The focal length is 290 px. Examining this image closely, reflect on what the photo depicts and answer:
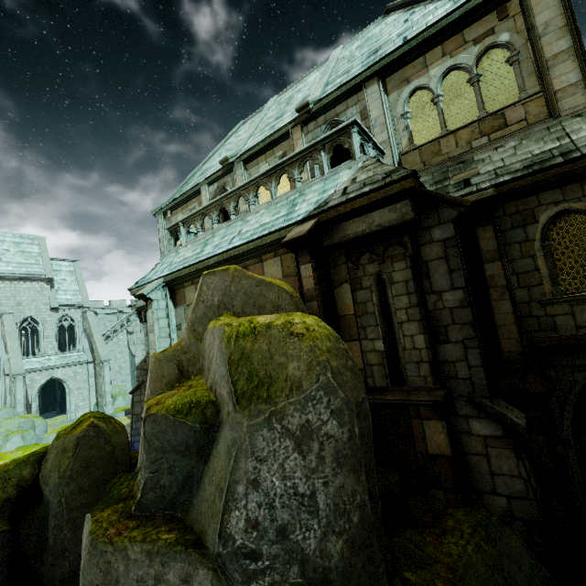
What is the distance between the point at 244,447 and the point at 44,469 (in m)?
5.41

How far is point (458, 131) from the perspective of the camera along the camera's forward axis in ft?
27.5

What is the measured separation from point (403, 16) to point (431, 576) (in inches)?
667

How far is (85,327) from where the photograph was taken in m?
34.2

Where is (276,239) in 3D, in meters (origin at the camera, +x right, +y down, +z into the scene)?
(-0.45, -1.41, 7.70)

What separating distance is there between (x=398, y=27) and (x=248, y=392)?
46.9 feet

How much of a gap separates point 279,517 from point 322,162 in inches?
317

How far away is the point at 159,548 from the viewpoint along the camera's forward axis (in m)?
3.32

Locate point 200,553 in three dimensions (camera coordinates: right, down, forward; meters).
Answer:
(-1.02, 2.87, 3.23)

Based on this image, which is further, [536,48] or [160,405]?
[536,48]

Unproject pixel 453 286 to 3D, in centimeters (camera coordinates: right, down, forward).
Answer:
(323, -14, 589)

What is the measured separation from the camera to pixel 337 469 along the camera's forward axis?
3.26 m

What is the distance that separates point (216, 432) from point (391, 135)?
9.82 metres

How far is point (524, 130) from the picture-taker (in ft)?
24.4

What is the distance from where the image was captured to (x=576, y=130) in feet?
21.1

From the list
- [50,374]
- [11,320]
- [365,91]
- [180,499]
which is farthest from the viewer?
[50,374]

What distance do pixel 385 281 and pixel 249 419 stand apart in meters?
4.30

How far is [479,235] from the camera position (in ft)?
22.8

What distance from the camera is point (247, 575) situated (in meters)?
3.09

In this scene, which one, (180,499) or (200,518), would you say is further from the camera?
(180,499)

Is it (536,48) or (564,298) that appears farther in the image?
(536,48)

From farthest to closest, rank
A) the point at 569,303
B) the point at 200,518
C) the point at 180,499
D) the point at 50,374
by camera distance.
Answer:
the point at 50,374 → the point at 569,303 → the point at 180,499 → the point at 200,518

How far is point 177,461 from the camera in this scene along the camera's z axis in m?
3.88
